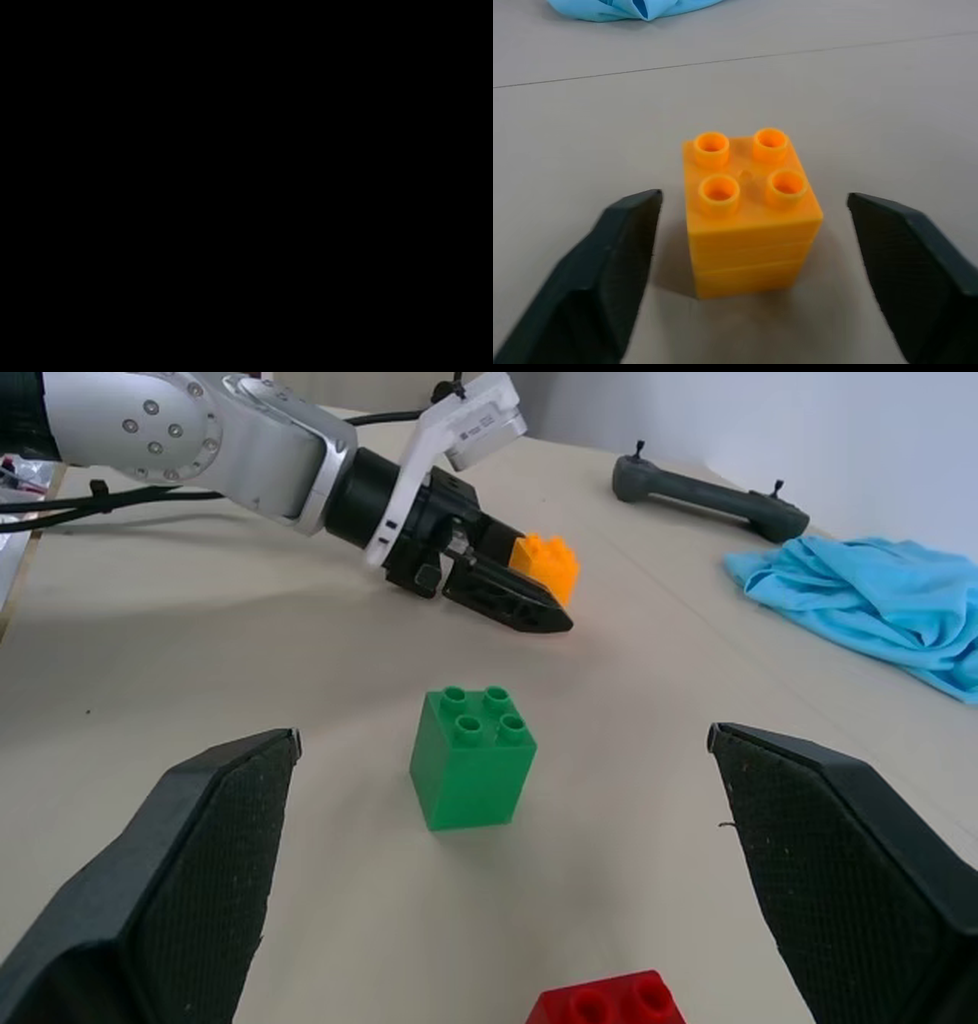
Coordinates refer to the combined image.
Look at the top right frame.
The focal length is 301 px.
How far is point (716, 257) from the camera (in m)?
0.081
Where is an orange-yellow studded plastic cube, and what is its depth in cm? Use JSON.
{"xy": [750, 215], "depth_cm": 7.6}
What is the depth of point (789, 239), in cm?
7.9
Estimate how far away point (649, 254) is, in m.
0.087
